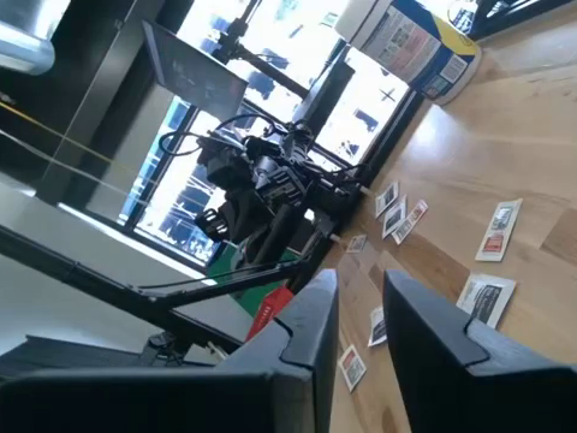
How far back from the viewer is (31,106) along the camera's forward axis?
2569 mm

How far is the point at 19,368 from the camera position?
175.9 centimetres

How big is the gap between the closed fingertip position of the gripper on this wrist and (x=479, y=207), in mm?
316

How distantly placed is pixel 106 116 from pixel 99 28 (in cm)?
52.4

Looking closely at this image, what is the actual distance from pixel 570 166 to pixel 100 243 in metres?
2.837

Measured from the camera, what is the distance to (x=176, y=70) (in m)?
1.169

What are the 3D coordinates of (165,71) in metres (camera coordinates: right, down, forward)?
(-0.362, -0.431, 1.205)

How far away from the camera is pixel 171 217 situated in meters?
3.100

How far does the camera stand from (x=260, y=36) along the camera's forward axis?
3.214 meters

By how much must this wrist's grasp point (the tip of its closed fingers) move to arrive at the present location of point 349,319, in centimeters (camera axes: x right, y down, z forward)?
(6.0, 11.8, 40.9)

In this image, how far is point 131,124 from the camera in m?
2.789

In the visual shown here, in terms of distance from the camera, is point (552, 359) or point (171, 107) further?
point (171, 107)

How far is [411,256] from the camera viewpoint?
1.472ft

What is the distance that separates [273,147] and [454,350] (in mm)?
655

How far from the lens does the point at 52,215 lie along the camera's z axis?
2.691 m

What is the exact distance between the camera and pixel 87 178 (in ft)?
9.101

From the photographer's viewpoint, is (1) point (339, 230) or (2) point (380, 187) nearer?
(2) point (380, 187)

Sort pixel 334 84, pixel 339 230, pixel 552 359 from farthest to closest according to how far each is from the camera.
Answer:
pixel 334 84, pixel 339 230, pixel 552 359

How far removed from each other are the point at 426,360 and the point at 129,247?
290.7cm

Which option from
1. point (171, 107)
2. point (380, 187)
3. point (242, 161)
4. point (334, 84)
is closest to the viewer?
point (242, 161)

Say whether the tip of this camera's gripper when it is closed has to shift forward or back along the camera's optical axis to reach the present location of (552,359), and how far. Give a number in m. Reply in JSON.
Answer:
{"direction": "forward", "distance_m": 0.116}

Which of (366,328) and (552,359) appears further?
(366,328)

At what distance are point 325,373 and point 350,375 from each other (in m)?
0.399

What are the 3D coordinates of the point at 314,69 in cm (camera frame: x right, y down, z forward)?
(22.1, -121.8, 323.8)

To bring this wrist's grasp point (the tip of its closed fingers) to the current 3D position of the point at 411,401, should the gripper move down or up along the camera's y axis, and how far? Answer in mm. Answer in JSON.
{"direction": "down", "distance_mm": 20}

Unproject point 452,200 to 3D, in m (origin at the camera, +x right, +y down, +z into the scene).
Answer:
(0.186, -0.018, 0.428)

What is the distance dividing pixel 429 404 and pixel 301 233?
0.920m
